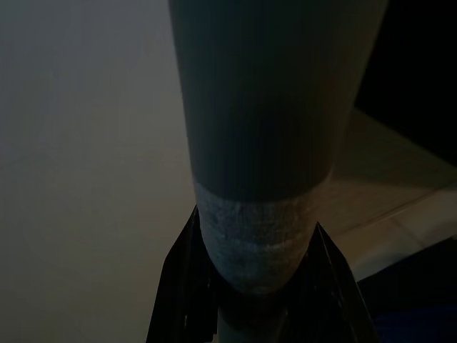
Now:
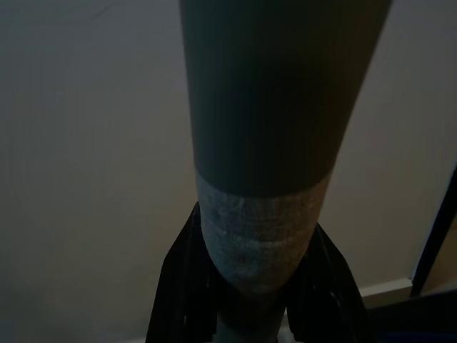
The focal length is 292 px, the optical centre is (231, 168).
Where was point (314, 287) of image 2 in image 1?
on the gripper
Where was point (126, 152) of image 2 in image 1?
out of view
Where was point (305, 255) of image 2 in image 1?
on the gripper
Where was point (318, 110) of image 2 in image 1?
on the gripper
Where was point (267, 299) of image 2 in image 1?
on the gripper
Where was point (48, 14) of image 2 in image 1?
out of view
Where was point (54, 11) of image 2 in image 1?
out of view
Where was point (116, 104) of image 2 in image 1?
out of view
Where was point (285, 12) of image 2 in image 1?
on the gripper
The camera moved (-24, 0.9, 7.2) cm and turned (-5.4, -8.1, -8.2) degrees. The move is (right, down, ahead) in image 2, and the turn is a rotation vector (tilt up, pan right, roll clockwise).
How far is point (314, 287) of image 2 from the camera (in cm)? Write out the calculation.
Same point in image 1: it moves with the camera, so can't triangulate
Depth by eye ≈ 6.3 cm
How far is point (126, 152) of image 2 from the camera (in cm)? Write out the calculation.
Same point in image 1: out of view, so can't triangulate
Depth by eye ≈ 37.1 cm
